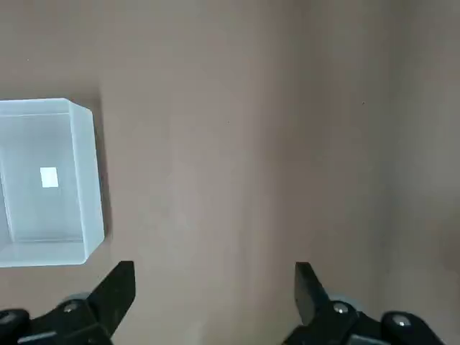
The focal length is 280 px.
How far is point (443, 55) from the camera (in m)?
0.593
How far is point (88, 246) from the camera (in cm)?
56.2
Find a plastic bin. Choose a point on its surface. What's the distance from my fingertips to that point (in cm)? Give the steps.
Where the fingertips would meet: at (216, 267), depth ≈ 15.6 cm
Plastic bin: at (52, 224), depth ≈ 64.2 cm
Forward = object depth - fingertip depth = 64.2 - 15.6 = 48.6 cm
Right of the fingertips ≈ -40.8 cm
Down from the fingertips ≈ 6.1 cm
Straight-line distance = √(forward² + right² + down²) = √(48.6² + (-40.8)² + 6.1²) = 63.7 cm
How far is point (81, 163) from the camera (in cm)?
55.3
